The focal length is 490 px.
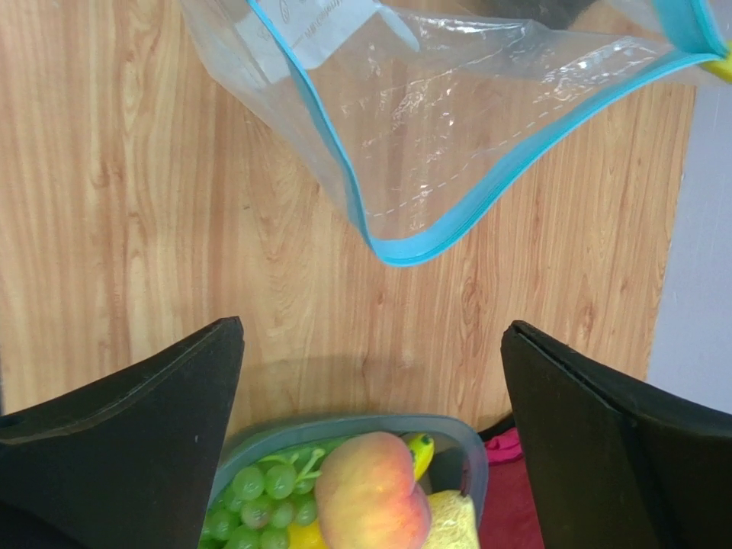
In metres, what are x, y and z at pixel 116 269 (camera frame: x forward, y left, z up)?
(0.307, 0.156, 0.003)

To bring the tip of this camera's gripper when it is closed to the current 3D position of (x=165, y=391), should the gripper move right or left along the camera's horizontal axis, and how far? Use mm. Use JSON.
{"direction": "left", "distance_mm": 41}

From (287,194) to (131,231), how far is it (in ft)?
0.348

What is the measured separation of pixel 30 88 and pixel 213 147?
0.331 ft

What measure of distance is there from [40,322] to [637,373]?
0.676m

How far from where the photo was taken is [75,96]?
10.94 inches

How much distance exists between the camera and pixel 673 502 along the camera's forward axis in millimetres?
64

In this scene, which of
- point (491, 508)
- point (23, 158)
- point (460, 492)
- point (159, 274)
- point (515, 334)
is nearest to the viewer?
point (515, 334)

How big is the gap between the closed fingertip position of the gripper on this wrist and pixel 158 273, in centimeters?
21.9

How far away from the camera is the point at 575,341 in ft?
1.863

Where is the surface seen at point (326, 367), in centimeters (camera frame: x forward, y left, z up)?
(40.0, 3.2, -7.5)

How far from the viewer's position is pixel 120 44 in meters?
0.284

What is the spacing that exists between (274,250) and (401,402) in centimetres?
18.9

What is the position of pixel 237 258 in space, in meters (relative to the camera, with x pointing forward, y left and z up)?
(0.345, 0.090, 0.011)

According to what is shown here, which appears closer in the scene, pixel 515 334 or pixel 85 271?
pixel 515 334

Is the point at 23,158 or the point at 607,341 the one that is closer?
the point at 23,158

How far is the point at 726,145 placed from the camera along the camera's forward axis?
1.870 feet

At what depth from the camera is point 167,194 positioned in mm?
313

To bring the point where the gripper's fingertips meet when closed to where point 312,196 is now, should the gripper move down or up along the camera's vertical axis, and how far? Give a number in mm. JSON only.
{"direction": "up", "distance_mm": 74}

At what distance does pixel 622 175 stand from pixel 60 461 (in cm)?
60.3

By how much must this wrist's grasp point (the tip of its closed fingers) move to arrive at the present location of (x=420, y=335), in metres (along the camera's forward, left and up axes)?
(0.295, -0.048, -0.038)

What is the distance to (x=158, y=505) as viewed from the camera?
0.312ft

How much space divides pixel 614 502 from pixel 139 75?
1.038 feet

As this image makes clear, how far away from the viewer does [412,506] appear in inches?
11.74

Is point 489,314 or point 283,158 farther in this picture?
point 489,314

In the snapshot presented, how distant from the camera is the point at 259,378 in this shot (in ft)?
1.218

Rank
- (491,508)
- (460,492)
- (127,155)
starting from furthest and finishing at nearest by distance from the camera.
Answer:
1. (491,508)
2. (460,492)
3. (127,155)
